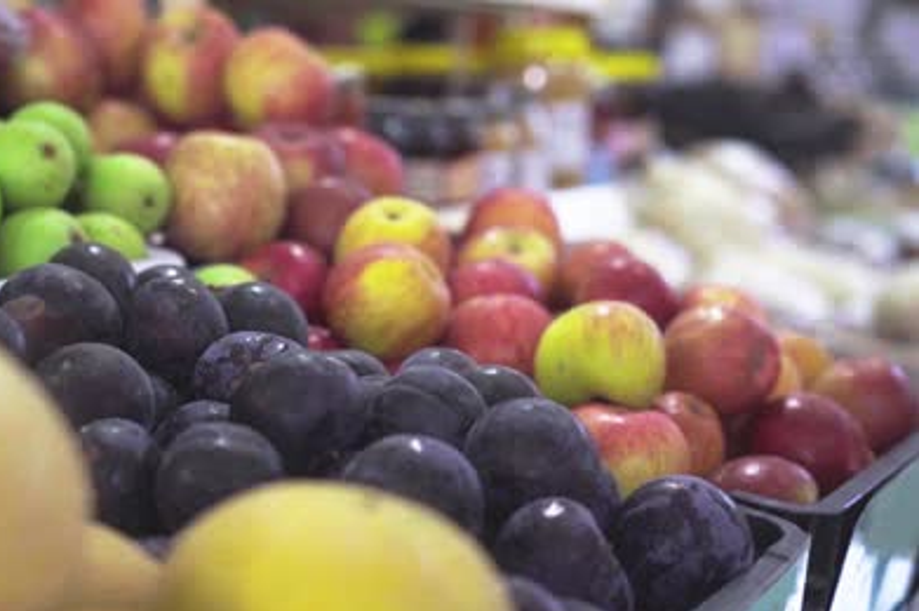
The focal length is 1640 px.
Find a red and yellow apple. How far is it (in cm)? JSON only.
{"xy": [224, 196], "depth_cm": 96.2}
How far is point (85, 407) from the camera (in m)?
0.642
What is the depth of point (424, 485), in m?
0.592
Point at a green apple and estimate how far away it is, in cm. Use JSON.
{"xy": [602, 356], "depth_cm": 80.8}
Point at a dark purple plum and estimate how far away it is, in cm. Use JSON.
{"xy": [537, 459], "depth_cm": 63.6}
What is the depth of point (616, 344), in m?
0.810
